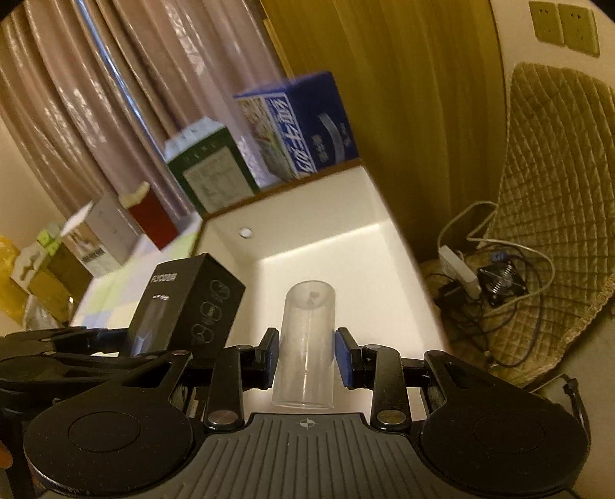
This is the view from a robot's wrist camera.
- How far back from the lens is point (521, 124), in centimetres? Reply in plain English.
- Relative to the camera, point (521, 124) sits at a depth of 42.6 cm.
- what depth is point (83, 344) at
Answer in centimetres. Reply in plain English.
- Looking through the camera, point (83, 344) is about 17.1 cm away.
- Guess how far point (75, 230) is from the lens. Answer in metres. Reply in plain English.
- Relative to the camera, point (75, 230) sits at a depth of 0.570 m.
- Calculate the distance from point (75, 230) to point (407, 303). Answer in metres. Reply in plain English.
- The direct distance between point (75, 230) and point (407, 303) works out to 0.777 m.
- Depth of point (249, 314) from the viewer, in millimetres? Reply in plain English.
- The depth of point (249, 314) is 406 mm.
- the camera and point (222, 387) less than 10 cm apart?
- yep
